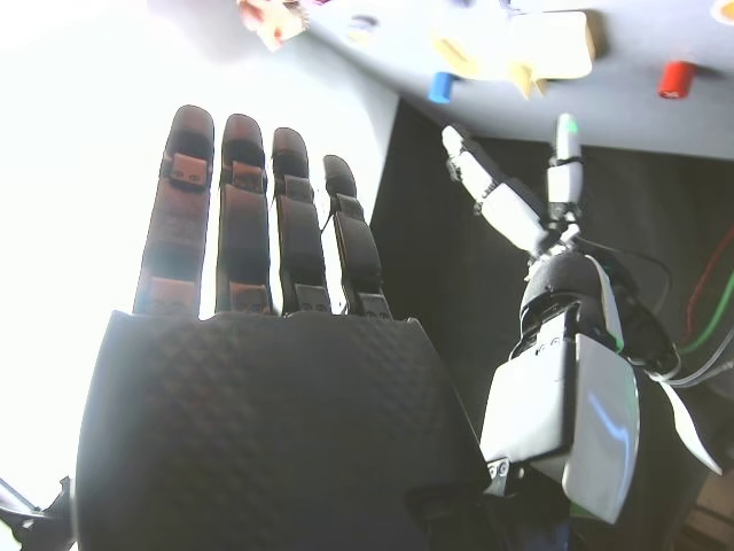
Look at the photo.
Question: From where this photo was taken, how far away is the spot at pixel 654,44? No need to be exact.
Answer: 37 cm

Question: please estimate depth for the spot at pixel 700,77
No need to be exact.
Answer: 41 cm

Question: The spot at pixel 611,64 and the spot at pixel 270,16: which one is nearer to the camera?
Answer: the spot at pixel 270,16

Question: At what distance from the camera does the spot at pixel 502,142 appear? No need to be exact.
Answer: 84 cm

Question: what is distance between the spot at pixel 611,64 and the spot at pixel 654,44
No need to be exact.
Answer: 6 cm

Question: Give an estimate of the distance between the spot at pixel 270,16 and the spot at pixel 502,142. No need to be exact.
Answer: 66 cm

